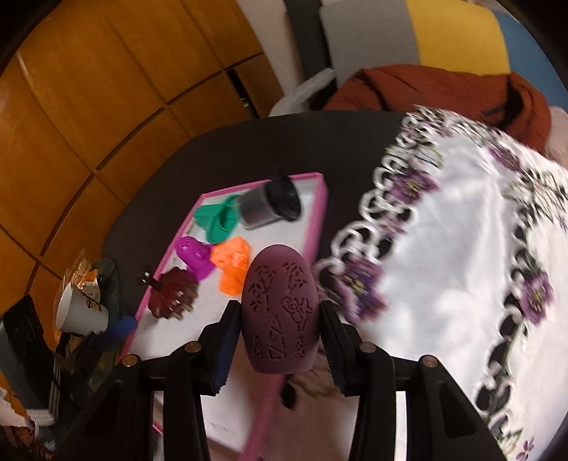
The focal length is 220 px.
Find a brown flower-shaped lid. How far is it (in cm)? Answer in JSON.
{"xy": [174, 296], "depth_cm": 20.2}
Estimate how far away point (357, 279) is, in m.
0.174
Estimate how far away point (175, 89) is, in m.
0.655
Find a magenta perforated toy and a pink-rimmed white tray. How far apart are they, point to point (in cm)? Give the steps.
Magenta perforated toy: pixel (195, 255), depth ~ 23.6 cm
Pink-rimmed white tray: pixel (321, 199), depth ~ 22.3 cm
Gap across the image ~ 15.3 cm
Depth gap = 23.6 - 22.3 = 1.3 cm
Total distance = sqrt(gap across the image**2 + depth gap**2) = sqrt(15.3**2 + 1.3**2) = 15.4 cm
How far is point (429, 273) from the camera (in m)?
0.148
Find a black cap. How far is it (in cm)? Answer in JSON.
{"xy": [274, 203], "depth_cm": 21.8}
